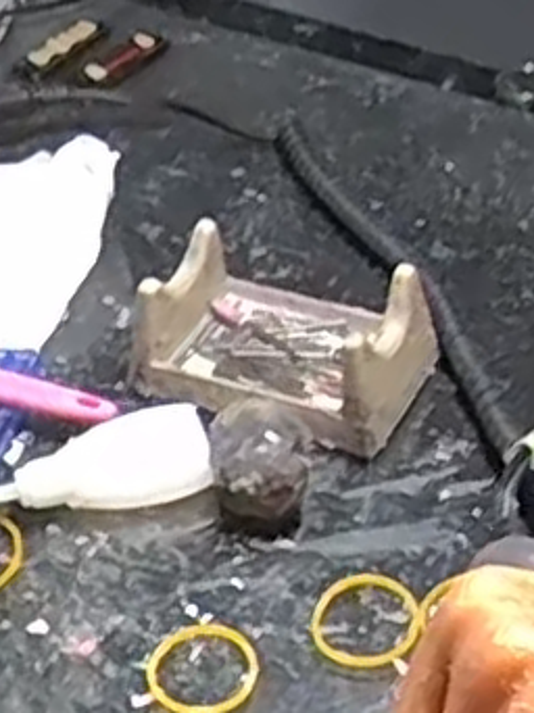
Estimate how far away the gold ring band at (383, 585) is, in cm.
38.5
